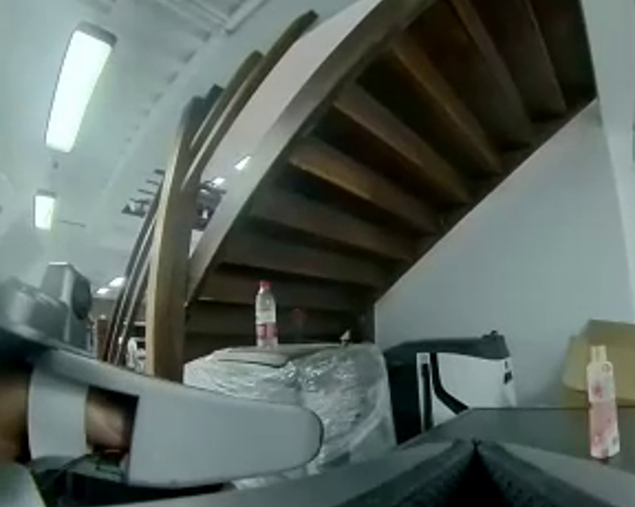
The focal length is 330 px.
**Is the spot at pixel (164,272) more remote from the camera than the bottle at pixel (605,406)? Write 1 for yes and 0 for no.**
1

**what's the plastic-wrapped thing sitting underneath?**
the wooden staircase

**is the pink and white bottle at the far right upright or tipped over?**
It's standing upright.

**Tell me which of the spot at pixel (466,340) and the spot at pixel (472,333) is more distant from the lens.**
The spot at pixel (472,333) is the farther one.

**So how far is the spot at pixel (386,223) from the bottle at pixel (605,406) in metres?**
Roughly 1.69m in a straight line.

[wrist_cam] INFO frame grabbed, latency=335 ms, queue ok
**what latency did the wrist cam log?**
335 ms

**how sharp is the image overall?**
It's fairly soft and low-res, with fine detail smeared.

